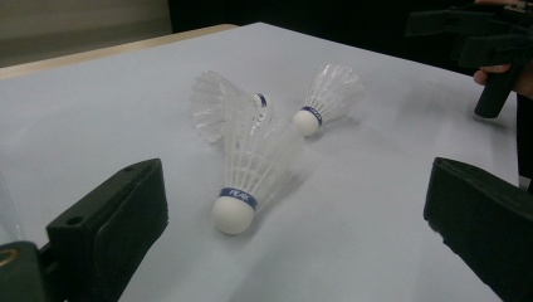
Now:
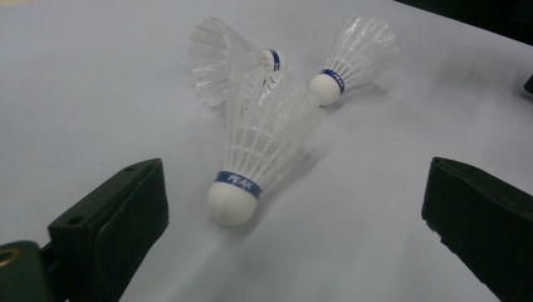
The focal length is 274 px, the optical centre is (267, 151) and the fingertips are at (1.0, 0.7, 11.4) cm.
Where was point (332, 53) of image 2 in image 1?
[309, 93]
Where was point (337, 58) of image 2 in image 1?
[314, 97]
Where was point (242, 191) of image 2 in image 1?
[241, 202]
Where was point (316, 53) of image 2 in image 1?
[297, 95]
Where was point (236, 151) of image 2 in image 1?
[235, 171]
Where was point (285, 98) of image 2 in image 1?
[272, 128]
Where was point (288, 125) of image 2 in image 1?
[276, 148]
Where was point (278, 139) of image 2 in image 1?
[268, 159]
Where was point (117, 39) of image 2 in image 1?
[127, 94]
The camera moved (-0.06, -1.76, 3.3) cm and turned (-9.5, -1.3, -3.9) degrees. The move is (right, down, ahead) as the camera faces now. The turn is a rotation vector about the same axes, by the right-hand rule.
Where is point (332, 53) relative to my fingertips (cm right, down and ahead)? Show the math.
In image 1: (309, 93)
Lens distortion: small
With the camera's turn undone = (309, 93) rotated by (9.5, 1.3, 3.9) degrees = (323, 46)
Parallax in x = 323 - 332 = -9 px, too small to triangulate
Depth: about 23.1 cm
Right of the camera = (x - centre x) * depth / focal length = (332 - 267) * 23.1 / 274 = 5.5 cm
Down from the camera = (y - centre y) * depth / focal length = (53 - 151) * 23.1 / 274 = -8.3 cm
Offset = (right, down, depth) - fingertips = (5.5, -8.3, 23.1) - (1.0, 0.7, 11.4) = (4.5, -9.0, 11.7) cm
Between the fingers? no
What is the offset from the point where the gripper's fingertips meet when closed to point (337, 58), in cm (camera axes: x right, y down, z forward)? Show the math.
In image 1: (314, 97)
Lens distortion: small
With the camera's turn undone = (314, 97) rotated by (9.5, 1.3, 3.9) degrees = (328, 51)
Parallax in x = 328 - 337 = -9 px, too small to triangulate
Depth: about 22.5 cm
Right of the camera = (x - centre x) * depth / focal length = (337 - 267) * 22.5 / 274 = 5.7 cm
Down from the camera = (y - centre y) * depth / focal length = (58 - 151) * 22.5 / 274 = -7.6 cm
Offset = (right, down, depth) - fingertips = (5.7, -7.6, 22.5) - (1.0, 0.7, 11.4) = (4.7, -8.3, 11.1) cm
Between the fingers? no
